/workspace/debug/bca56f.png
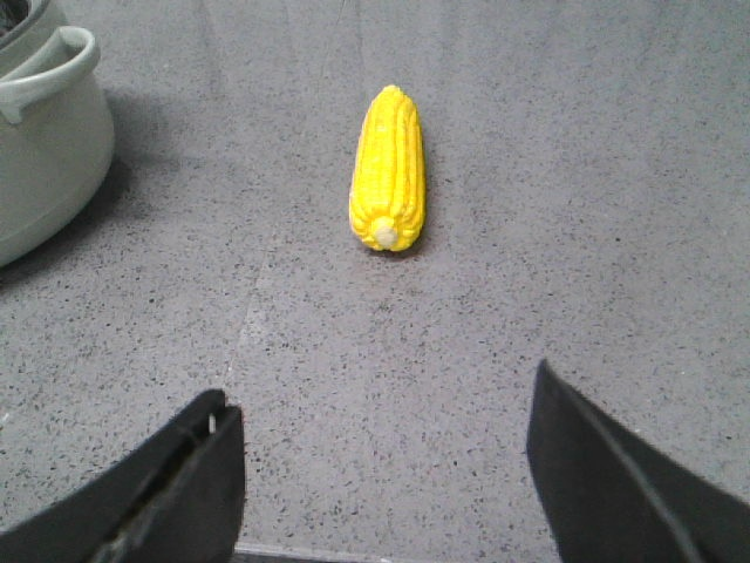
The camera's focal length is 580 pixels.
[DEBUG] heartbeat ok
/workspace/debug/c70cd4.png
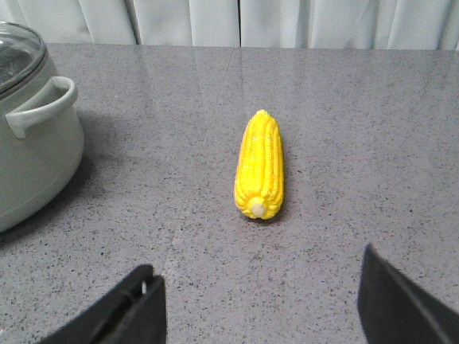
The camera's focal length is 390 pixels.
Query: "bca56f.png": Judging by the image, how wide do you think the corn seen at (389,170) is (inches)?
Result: 2.0 inches
